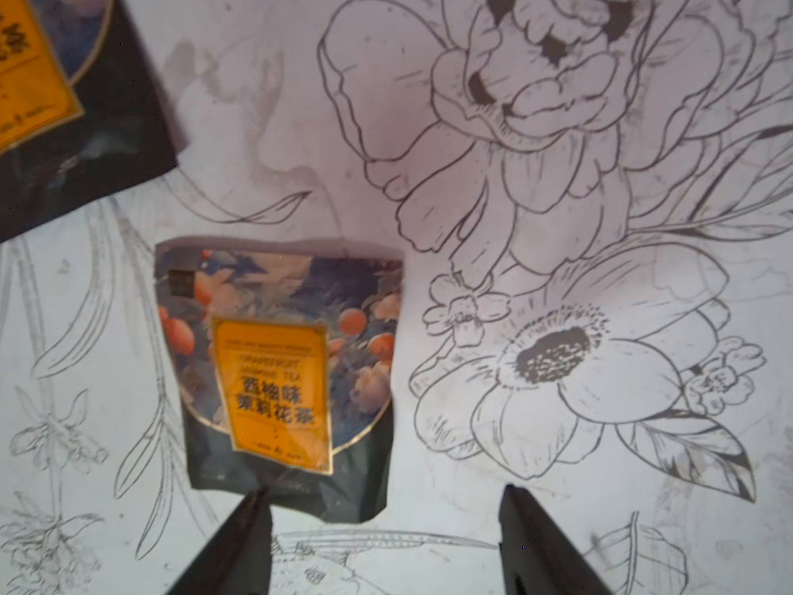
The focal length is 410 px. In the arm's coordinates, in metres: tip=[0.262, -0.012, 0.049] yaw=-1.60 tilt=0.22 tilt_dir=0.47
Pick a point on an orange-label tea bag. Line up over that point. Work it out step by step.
Orange-label tea bag: pixel (269, 358)
Going straight down, the gripper lands at: (401, 408)
Gap right in the picture ~ -0.041 m
Gap up in the picture ~ 0.019 m
Picture right, in the arm's axes = (cos(yaw), sin(yaw)) = (cos(-1.60), sin(-1.60)) = (-0.029, -1.000)
Picture up, in the arm's axes = (-sin(yaw), cos(yaw)) = (1.000, -0.029)
Move = gap right * picture right + gap up * picture up = -0.041 * (-0.029, -1.000) + 0.019 * (1.000, -0.029) = (0.020, 0.040) m
Target = tip + move = (0.262, -0.012) + (0.020, 0.040) = (0.282, 0.028) m
Distance to move = sqrt(0.020**2 + 0.040**2) = 0.045 m
Lined up before moving (within 0.02 m)? 0.045 >= 0.02, so no
